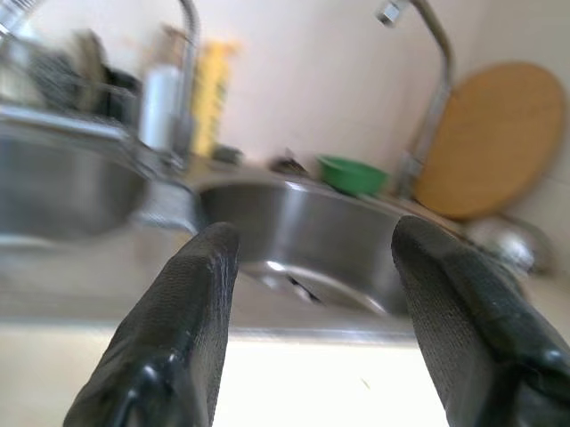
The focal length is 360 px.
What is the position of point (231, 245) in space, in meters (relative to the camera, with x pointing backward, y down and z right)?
(-0.091, 0.009, -0.013)

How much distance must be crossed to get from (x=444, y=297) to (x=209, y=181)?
487mm

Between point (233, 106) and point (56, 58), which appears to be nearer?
point (56, 58)

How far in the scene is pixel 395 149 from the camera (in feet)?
2.61

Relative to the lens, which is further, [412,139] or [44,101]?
[412,139]

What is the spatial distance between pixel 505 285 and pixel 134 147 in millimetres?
595

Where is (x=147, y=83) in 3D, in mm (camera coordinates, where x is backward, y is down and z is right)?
(-558, -197, -213)

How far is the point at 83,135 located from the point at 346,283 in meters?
0.49

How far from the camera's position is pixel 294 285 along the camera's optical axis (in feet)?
2.03

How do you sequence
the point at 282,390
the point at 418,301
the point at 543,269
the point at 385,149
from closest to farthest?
the point at 418,301, the point at 282,390, the point at 543,269, the point at 385,149

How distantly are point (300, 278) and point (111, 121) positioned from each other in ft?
1.32

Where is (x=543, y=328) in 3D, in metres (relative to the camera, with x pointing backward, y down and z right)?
(-0.058, 0.019, 0.042)

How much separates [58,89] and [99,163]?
0.13 metres

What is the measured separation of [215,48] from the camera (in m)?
0.58

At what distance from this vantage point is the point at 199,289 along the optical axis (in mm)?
65

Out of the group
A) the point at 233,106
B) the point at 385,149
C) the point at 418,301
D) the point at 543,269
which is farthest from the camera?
the point at 385,149

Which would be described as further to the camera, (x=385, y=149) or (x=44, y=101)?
(x=385, y=149)

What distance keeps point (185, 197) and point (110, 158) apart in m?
0.17

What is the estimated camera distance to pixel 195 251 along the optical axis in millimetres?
77

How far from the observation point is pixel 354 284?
0.63 m

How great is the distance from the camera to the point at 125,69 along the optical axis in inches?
23.24

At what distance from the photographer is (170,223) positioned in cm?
35.4

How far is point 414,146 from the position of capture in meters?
0.73
